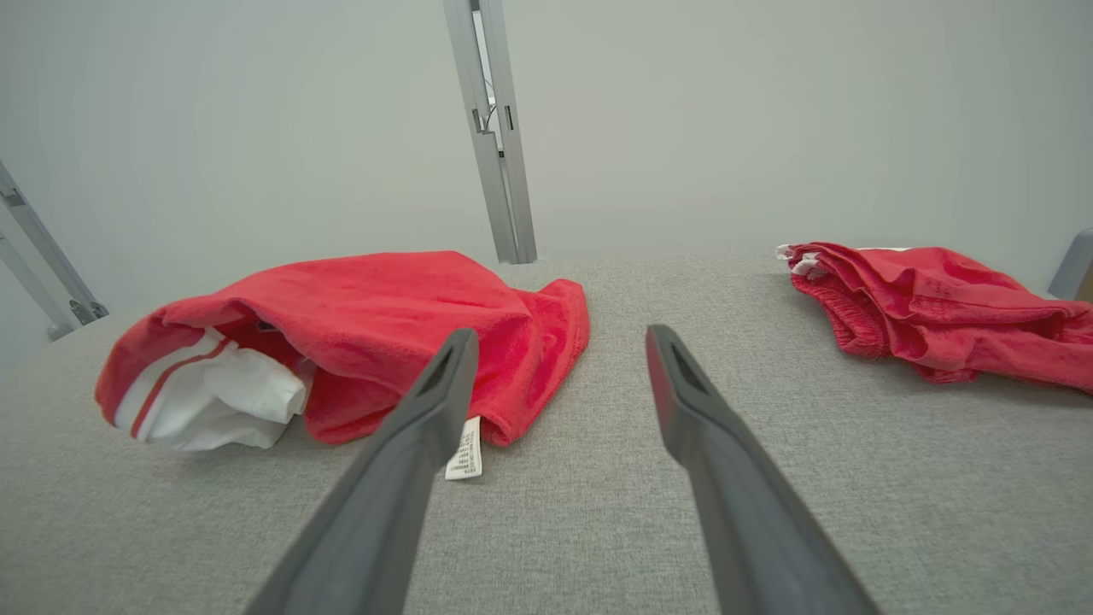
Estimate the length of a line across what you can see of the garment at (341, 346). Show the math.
Physical span ≈ 11.4 cm
Endpoints: (341, 258), (343, 442)
Span in pixels = √((343 - 341)² + (442 - 258)²) = 184 px
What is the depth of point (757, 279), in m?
0.37
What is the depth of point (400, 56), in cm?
63.6
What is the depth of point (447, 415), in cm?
8.6
